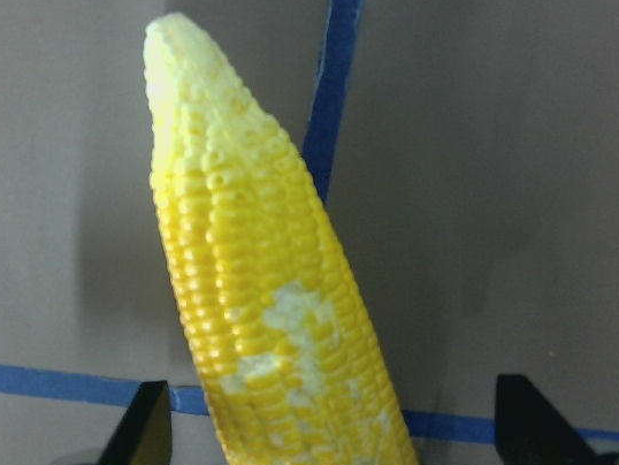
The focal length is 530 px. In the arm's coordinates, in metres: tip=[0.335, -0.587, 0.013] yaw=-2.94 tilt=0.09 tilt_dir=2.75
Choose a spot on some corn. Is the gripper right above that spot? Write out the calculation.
Corn: pixel (300, 397)
Spot straight below the gripper: (328, 390)
Offset right in the picture ≈ -0.011 m
Offset up in the picture ≈ 0.015 m
Picture right, in the arm's axes = (cos(yaw), sin(yaw)) = (cos(-2.94), sin(-2.94)) = (-0.980, -0.200)
Picture up, in the arm's axes = (-sin(yaw), cos(yaw)) = (0.200, -0.980)
Move = offset right × picture right + offset up × picture up = -0.011 × (-0.980, -0.200) + 0.015 × (0.200, -0.980) = (0.014, -0.012) m
Goal = tip + move = (0.335, -0.587) + (0.014, -0.012) = (0.349, -0.599) m
Distance to move = √(0.014² + (-0.012)²) = 0.018 m
Lined up (within 0.02 m)? 0.018 < 0.02, so yes
